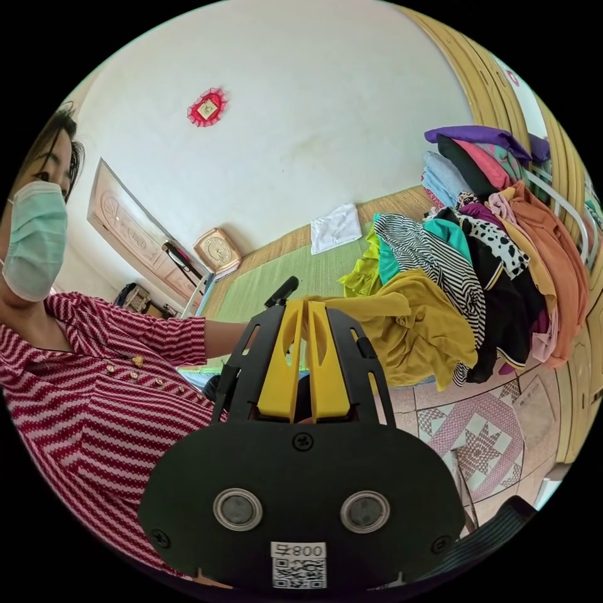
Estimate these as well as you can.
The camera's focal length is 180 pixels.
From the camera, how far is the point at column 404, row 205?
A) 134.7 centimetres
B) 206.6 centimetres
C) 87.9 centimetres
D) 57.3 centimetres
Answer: C
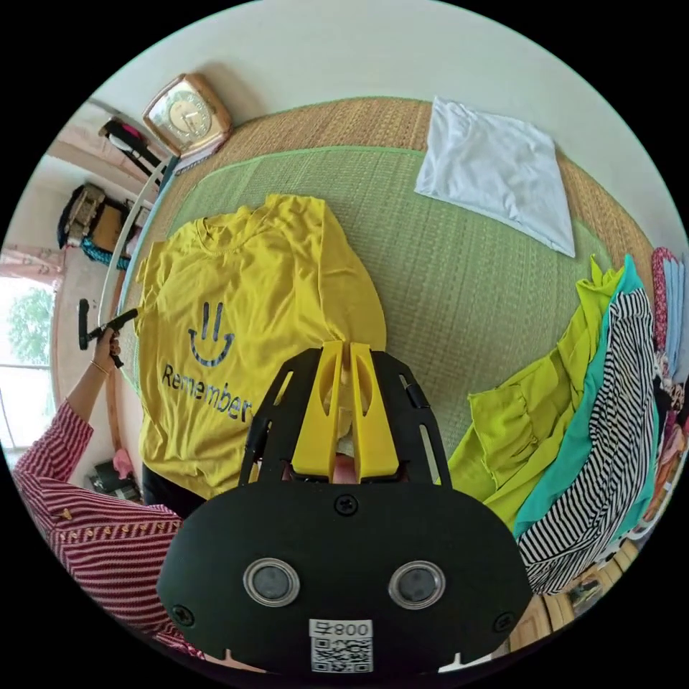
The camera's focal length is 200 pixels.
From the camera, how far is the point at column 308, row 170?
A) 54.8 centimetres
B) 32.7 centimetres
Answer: B
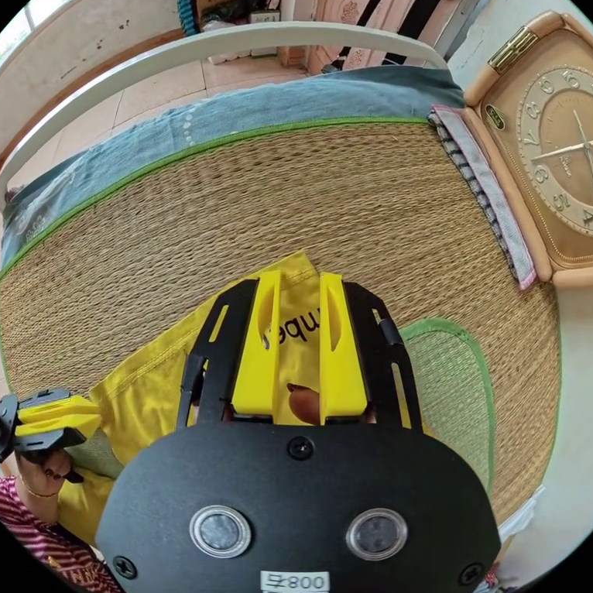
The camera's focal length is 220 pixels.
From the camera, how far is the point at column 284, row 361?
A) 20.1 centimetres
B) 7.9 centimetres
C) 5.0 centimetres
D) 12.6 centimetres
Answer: A
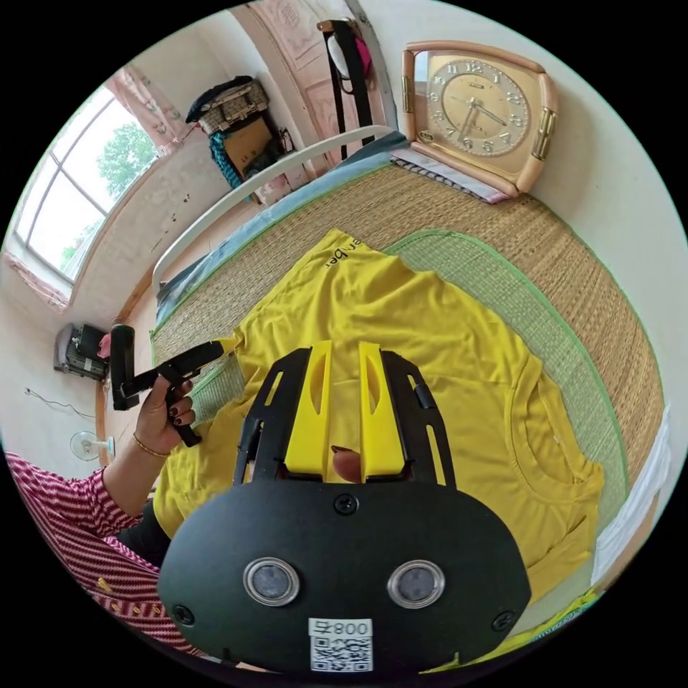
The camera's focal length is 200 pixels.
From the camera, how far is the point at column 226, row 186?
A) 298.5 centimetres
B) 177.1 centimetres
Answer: B
